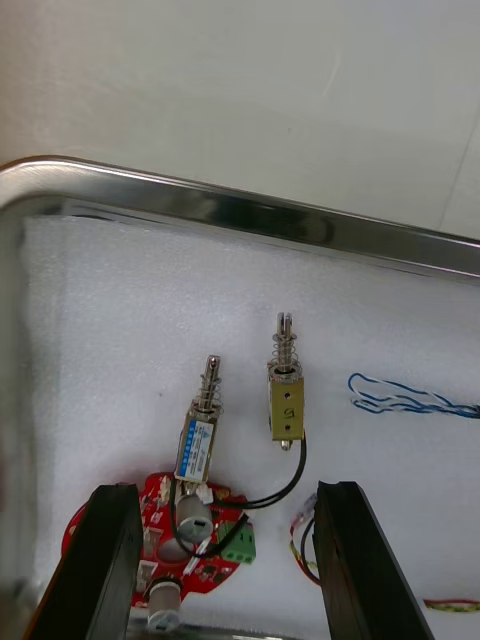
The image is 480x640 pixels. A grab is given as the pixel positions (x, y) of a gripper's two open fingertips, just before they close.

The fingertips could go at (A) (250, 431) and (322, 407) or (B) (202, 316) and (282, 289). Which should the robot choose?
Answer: A

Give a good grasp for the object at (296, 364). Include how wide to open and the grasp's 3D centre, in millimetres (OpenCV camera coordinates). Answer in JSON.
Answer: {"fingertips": [[241, 386], [324, 384]], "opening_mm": 36, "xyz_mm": [22, 32, 168]}

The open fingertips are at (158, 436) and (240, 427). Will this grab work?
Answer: Yes

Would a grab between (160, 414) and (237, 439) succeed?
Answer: Yes

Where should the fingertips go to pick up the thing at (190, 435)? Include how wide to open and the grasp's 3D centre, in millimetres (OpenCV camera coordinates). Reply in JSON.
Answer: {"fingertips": [[162, 400], [243, 421]], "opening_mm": 37, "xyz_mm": [-12, 43, 169]}

